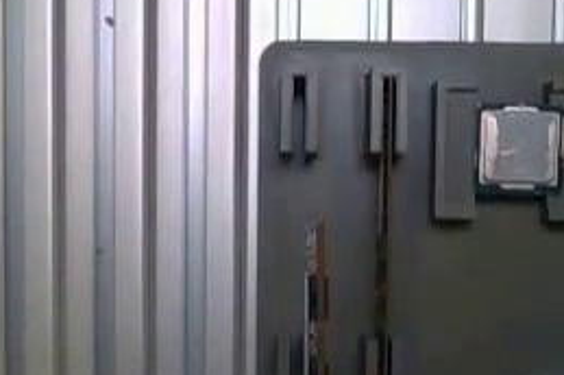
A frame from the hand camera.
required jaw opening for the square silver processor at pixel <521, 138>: 3 centimeters.
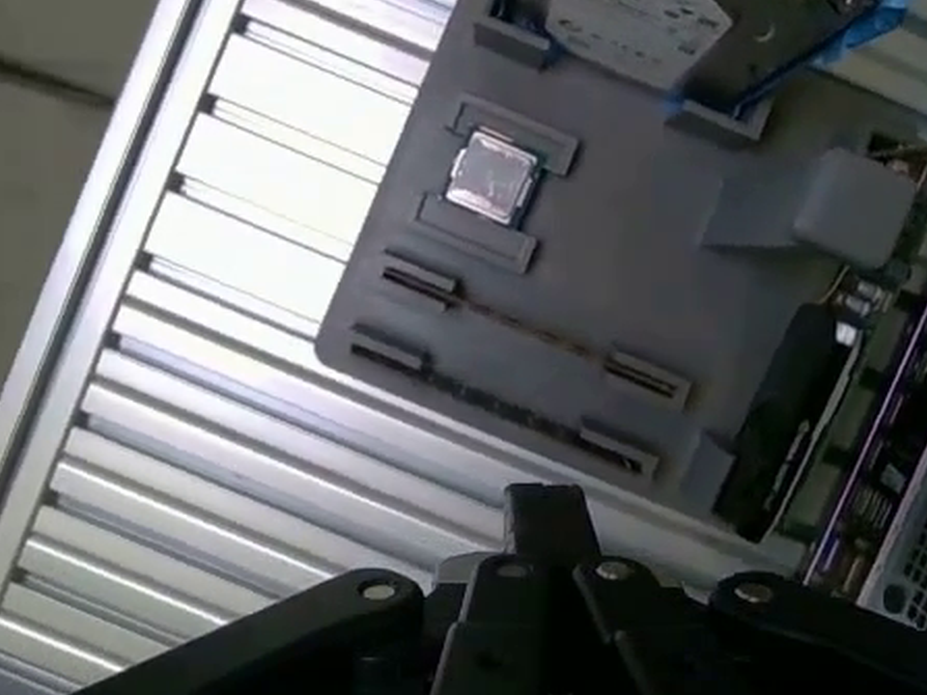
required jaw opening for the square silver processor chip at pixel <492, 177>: 4 centimeters.
